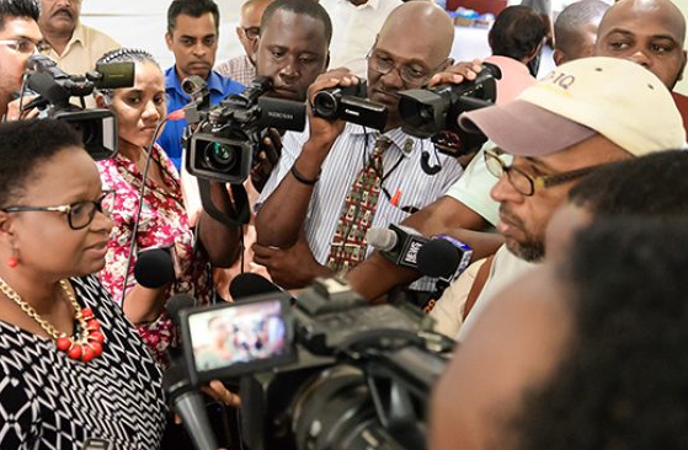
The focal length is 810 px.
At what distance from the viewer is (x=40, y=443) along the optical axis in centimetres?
123

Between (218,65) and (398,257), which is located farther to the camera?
(218,65)

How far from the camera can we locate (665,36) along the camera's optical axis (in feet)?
8.17

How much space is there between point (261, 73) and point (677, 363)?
224 centimetres

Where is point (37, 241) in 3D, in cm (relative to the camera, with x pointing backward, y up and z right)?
(-140, -3, -54)

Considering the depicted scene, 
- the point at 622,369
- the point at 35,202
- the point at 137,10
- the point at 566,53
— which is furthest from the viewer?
the point at 137,10

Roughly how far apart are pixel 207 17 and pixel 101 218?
6.14 feet

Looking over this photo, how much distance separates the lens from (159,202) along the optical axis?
7.07 feet

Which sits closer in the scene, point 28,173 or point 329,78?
point 28,173

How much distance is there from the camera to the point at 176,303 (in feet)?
4.72

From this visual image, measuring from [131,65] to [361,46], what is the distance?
277 cm

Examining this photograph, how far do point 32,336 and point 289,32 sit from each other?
4.70ft

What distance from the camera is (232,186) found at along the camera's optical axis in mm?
2026

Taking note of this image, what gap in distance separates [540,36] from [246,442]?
10.1 feet

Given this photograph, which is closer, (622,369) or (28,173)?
(622,369)

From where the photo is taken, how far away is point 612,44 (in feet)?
8.25

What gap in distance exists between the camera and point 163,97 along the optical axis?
2.34 m

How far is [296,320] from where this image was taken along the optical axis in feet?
2.72

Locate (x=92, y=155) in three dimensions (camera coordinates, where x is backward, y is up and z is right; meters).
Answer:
(-1.82, 0.16, -0.57)

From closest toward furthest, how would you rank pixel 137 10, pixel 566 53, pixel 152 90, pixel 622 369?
pixel 622 369, pixel 152 90, pixel 566 53, pixel 137 10

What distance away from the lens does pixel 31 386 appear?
1236 millimetres

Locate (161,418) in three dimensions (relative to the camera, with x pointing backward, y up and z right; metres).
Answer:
(-1.55, -0.38, -0.35)

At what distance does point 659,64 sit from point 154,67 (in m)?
1.49
